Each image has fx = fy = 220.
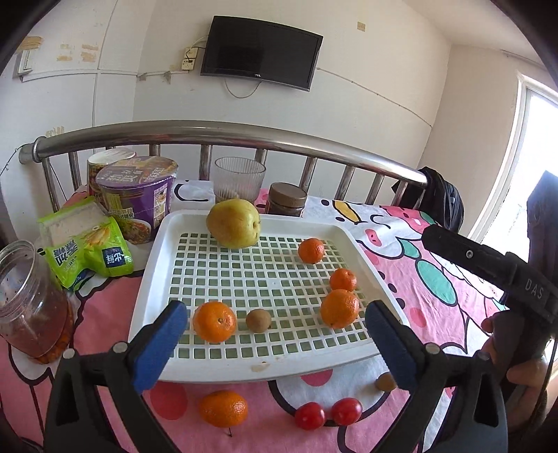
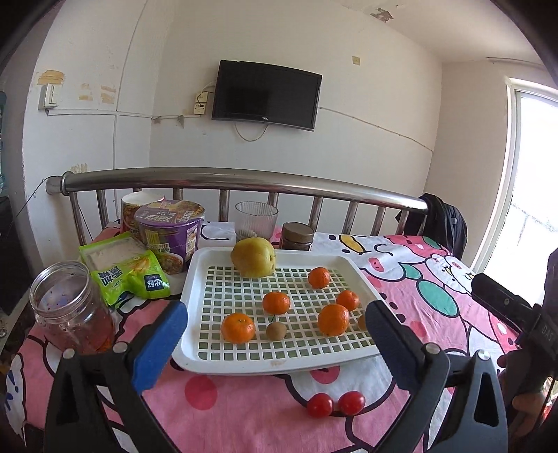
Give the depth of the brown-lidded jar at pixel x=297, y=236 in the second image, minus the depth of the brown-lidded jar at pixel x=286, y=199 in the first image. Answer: 7.1 cm
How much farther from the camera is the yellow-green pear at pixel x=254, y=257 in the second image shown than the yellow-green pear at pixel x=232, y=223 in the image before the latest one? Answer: 6.8 cm
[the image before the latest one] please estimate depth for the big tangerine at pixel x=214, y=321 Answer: around 18.0 cm
